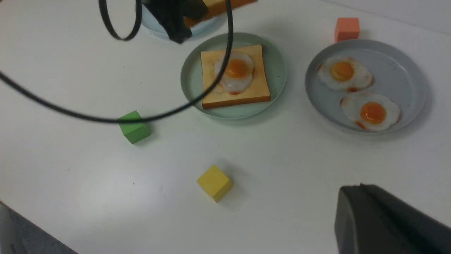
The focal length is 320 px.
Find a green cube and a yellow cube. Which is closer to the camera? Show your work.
Green cube: at (135, 131), depth ≈ 51.3 cm
Yellow cube: at (215, 182), depth ≈ 45.6 cm
Compare the depths: 45.6 < 51.3
Closer: yellow cube
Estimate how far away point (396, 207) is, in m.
0.093
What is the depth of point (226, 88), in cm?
54.4
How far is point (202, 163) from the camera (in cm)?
50.8
